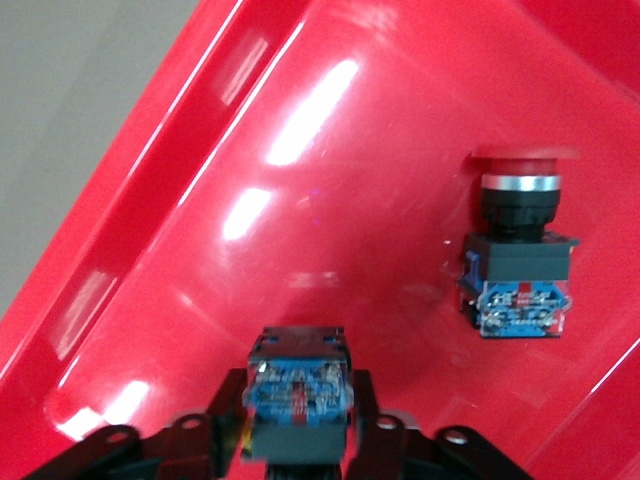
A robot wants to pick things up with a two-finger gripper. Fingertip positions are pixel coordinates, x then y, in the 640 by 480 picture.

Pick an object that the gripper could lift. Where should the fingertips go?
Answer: [[433, 229], [578, 256]]

